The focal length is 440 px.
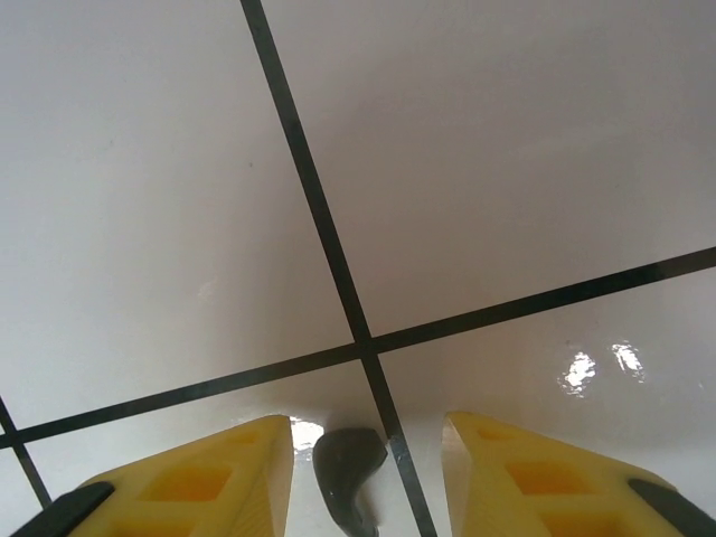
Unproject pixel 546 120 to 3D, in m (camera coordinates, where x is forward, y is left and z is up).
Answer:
(0.085, -0.037, 0.030)

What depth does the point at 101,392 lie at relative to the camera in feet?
0.366

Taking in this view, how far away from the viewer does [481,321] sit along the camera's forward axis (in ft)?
0.312

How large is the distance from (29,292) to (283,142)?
0.245 feet

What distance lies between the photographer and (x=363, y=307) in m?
0.098

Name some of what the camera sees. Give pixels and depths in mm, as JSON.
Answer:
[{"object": "grid crossing", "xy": [364, 346], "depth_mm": 100}, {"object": "loose black earbud", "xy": [349, 463], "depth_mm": 101}]

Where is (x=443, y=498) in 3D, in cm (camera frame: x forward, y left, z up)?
(10.5, -2.1, -5.4)

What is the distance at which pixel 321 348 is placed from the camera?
101mm

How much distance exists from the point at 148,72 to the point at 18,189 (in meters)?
0.043

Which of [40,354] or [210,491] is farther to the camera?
[40,354]

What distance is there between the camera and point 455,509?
83 mm

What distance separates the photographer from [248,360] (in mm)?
104

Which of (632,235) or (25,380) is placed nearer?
(632,235)

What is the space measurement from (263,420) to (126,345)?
0.045 m

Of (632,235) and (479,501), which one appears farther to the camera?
(632,235)

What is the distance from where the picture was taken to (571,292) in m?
0.091

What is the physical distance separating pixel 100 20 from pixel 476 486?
0.378ft

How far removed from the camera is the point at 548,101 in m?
0.084
